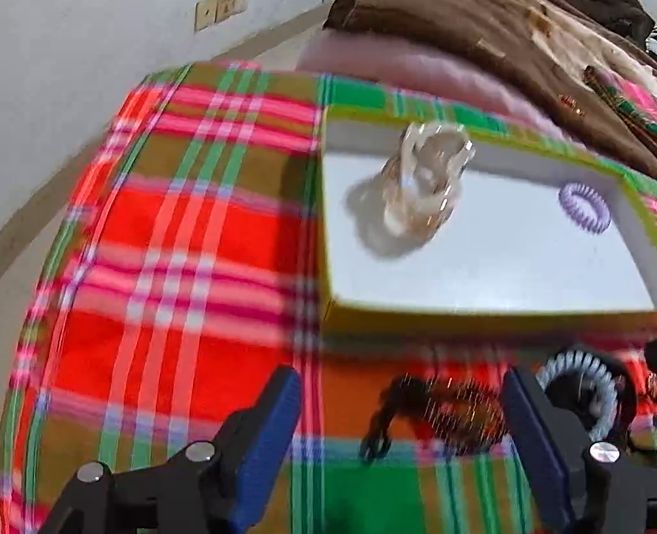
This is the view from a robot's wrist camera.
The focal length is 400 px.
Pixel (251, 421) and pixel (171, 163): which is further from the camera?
pixel (171, 163)
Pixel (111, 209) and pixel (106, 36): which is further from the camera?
pixel (106, 36)
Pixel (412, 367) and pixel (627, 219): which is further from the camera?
pixel (627, 219)
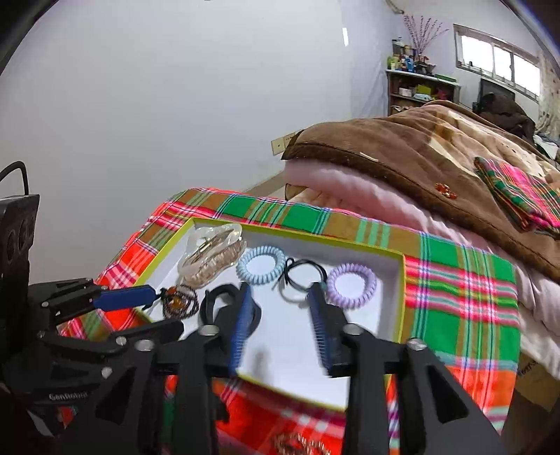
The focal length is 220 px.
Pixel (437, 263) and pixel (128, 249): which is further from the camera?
pixel (128, 249)
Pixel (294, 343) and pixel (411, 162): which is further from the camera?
pixel (411, 162)
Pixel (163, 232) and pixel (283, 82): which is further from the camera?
pixel (283, 82)
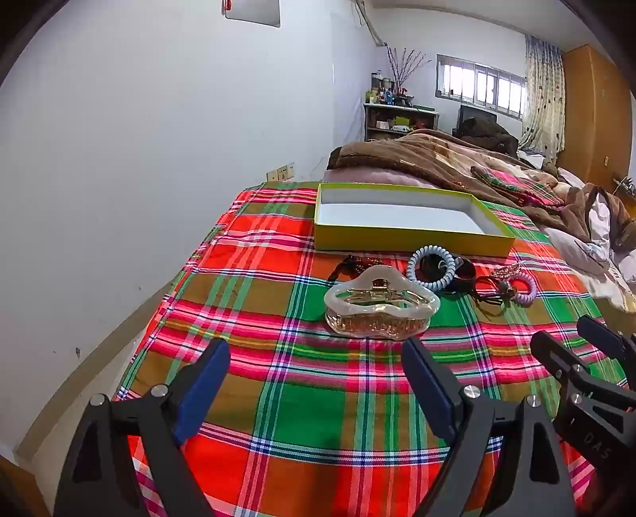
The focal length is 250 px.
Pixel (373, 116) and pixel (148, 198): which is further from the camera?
pixel (373, 116)
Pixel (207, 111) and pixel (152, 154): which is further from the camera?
pixel (207, 111)
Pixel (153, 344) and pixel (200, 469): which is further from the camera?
pixel (153, 344)
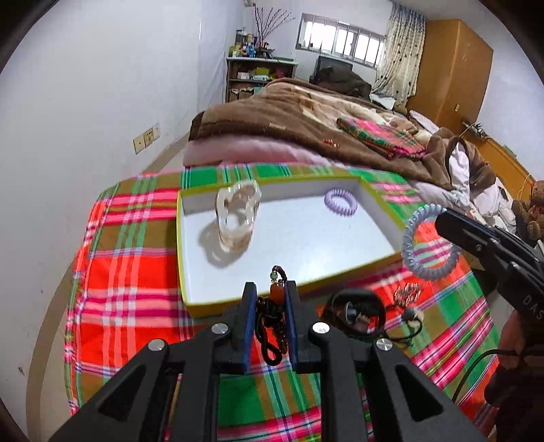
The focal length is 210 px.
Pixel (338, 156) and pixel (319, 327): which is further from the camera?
pixel (338, 156)
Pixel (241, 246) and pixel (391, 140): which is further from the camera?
pixel (391, 140)
